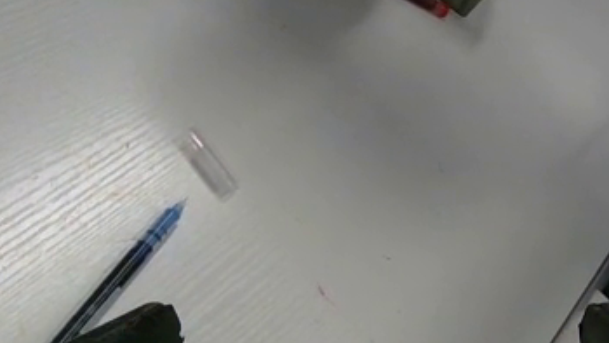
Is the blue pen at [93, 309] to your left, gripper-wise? yep
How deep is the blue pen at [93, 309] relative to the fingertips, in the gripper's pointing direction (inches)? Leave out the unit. 4.0
